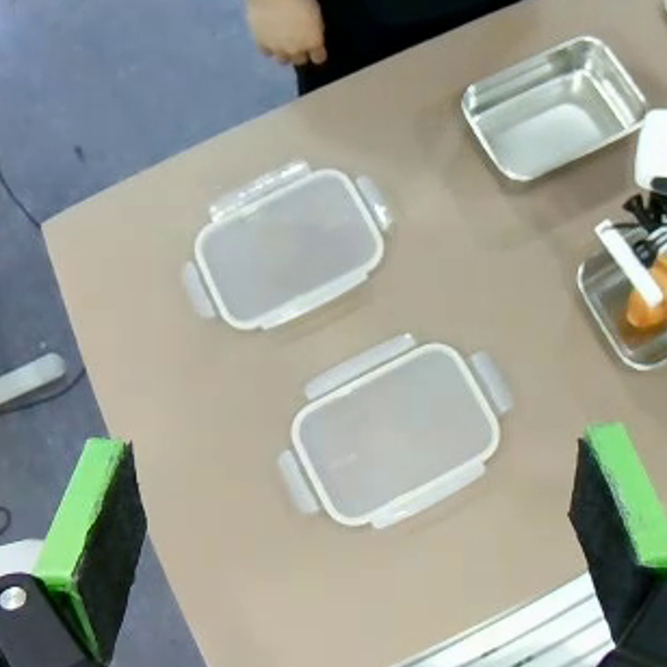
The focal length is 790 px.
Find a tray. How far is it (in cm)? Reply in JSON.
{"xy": [568, 102], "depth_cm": 87.7}
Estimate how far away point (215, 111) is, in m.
1.947
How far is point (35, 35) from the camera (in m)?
2.095
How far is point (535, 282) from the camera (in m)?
0.803
